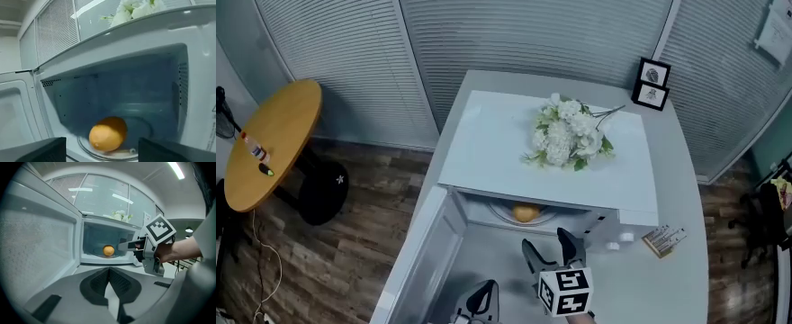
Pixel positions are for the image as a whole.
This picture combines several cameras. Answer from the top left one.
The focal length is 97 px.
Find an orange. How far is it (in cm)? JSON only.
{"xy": [107, 134], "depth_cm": 16.5}
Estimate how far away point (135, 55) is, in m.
0.10
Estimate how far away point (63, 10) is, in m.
1.02
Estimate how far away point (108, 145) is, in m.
0.16
